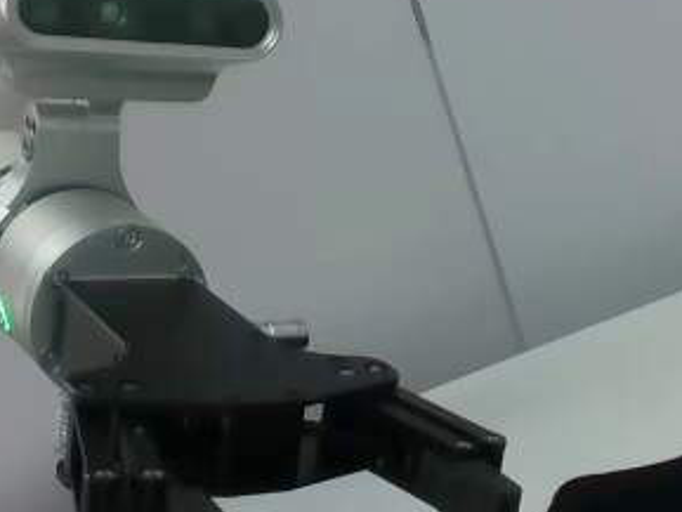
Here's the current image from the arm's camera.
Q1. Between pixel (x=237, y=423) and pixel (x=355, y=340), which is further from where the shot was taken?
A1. Pixel (x=355, y=340).

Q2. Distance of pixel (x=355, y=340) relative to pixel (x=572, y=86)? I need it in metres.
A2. Roughly 0.208 meters.

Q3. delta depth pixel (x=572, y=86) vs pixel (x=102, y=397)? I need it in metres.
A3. Roughly 0.511 meters.

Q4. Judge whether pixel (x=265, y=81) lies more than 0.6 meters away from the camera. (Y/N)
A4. Y.

